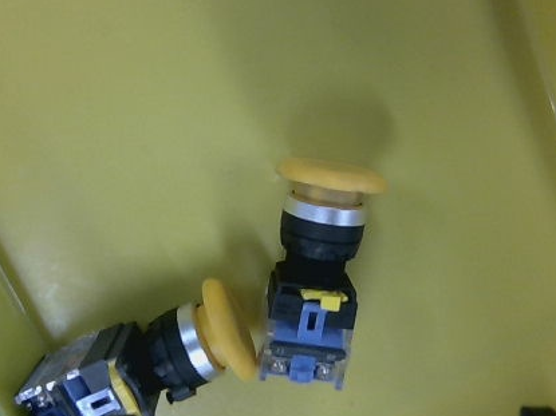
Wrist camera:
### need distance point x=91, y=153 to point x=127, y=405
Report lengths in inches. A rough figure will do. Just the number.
4

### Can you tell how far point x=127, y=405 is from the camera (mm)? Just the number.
206

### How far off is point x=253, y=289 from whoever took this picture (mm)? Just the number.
242

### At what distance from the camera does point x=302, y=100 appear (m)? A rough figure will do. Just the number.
0.23

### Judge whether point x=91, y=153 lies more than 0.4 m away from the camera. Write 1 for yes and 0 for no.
0

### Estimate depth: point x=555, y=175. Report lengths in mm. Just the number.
239

